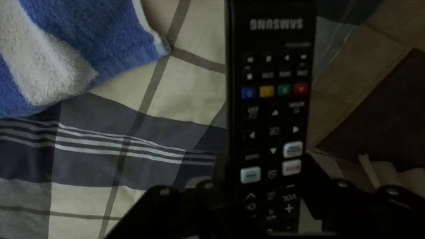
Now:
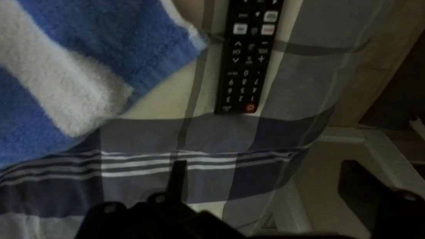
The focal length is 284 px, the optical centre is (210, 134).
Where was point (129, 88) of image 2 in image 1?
[94, 72]
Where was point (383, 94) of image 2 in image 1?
[338, 126]
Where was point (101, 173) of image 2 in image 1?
[54, 144]
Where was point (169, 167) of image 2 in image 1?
[120, 152]
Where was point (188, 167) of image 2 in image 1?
[138, 155]
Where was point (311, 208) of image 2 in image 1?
hidden
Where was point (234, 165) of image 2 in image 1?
[180, 161]
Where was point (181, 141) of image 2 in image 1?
[135, 129]
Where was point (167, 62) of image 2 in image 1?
[132, 57]
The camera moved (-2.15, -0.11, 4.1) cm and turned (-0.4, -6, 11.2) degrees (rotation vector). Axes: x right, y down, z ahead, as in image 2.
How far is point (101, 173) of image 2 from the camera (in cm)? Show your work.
Same point in image 1: (54, 144)
Lens distortion: small
Corrected for the turn = (54, 144) rotated by (0.4, 6, -11.2) degrees = (95, 167)
Shift in x = 95 − 101 = -6 px, too small to triangulate
Depth by eye ≈ 30.5 cm
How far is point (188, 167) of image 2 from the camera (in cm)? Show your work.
Same point in image 1: (138, 155)
Lens distortion: small
Corrected for the turn = (138, 155) rotated by (0.4, 6, -11.2) degrees = (174, 163)
Shift in x = 174 − 188 = -14 px
Pixels from centre = 174 − 210 = -36 px
Depth = (focal length × move right − pixels from centre × move ahead) / shift = (284 × (-2.15) − (-36) × 4.1) / (-14) = (-610.6 − (-147.6)) / (-14) = -463 / (-14) = 33.1 cm
